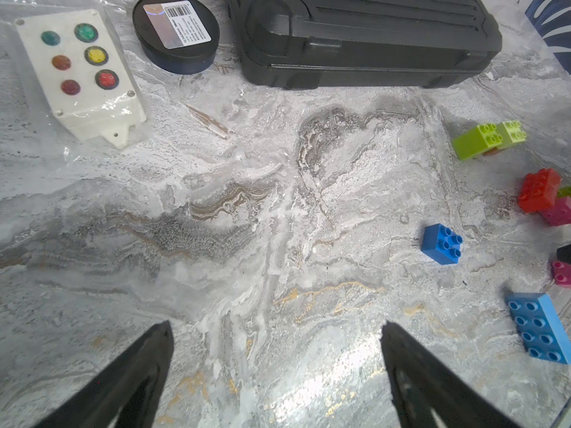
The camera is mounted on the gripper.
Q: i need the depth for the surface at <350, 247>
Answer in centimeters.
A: 25.1
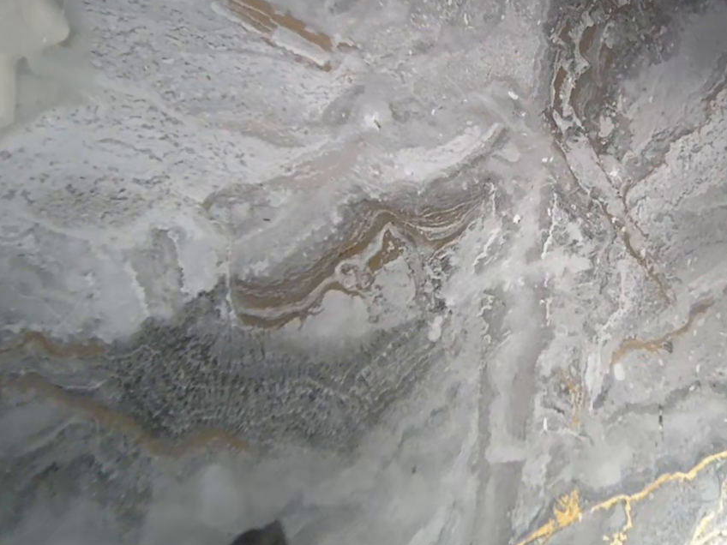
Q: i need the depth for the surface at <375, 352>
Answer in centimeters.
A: 18.1
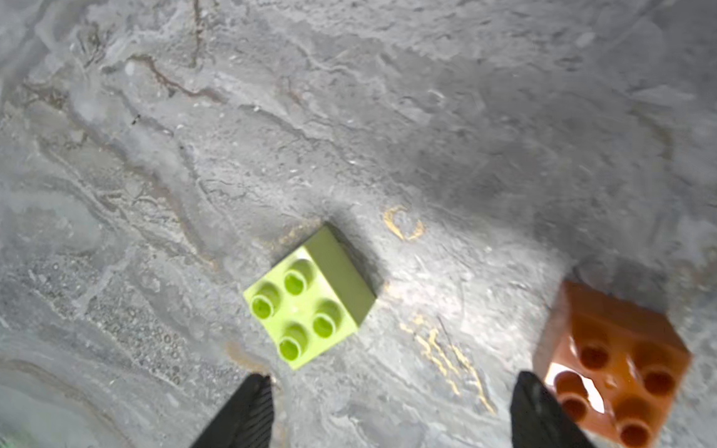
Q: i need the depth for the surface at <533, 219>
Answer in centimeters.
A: 12.9
